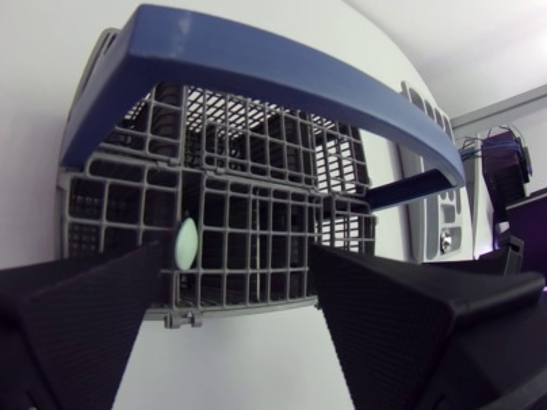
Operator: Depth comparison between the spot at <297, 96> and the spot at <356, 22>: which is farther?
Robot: spot at <356, 22>
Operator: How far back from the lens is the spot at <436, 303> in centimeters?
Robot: 4.9
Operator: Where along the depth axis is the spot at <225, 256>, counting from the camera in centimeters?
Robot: 15.8
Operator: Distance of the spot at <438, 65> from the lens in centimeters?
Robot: 89.5
